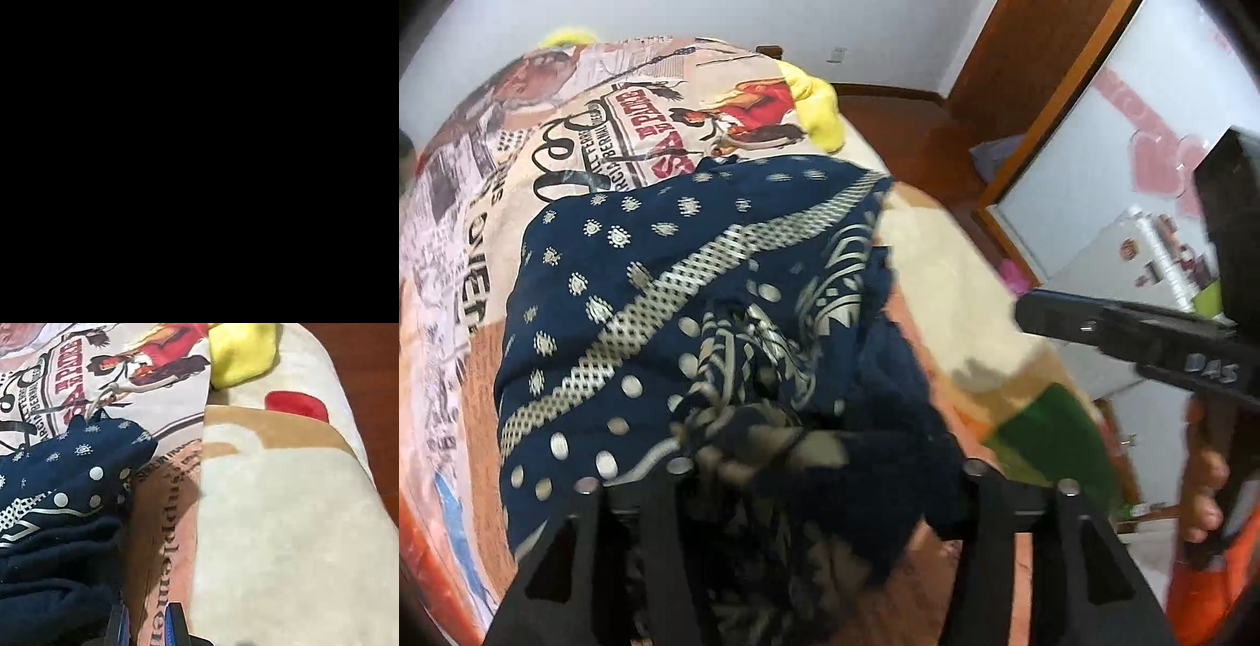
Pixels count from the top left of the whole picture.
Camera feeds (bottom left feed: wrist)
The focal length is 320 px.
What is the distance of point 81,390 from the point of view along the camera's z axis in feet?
1.161

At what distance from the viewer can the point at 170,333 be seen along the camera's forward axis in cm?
40.3

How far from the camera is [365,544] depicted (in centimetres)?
20.5

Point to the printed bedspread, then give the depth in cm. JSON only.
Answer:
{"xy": [289, 501], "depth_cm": 22.2}

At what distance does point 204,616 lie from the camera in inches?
7.41

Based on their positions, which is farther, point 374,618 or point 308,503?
point 308,503

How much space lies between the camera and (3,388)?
1.432 ft

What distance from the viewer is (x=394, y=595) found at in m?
0.184

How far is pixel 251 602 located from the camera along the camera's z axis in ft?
0.616

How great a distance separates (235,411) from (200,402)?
0.131 feet

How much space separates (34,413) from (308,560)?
0.354 m

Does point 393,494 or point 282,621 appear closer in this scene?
point 282,621

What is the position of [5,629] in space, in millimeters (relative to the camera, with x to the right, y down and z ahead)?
(-95, 71, 124)

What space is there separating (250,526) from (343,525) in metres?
0.071

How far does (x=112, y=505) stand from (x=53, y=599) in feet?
0.247

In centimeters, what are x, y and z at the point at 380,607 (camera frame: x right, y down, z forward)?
(12.7, 7.6, 17.9)

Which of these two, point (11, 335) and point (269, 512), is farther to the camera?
point (11, 335)

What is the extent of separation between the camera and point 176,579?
20.7 cm
